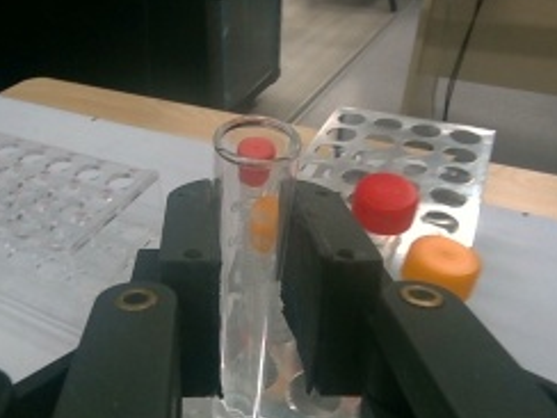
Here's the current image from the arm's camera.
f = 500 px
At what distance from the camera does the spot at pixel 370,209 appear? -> ~164mm
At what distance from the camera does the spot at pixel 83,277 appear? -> ~273mm
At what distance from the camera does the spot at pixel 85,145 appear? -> ~455mm
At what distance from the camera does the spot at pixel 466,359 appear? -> ~64mm
